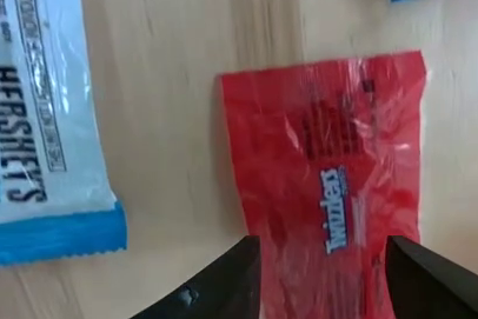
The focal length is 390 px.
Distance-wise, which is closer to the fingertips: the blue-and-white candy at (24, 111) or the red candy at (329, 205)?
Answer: Between the blue-and-white candy at (24, 111) and the red candy at (329, 205), the closer to the fingers is the red candy.
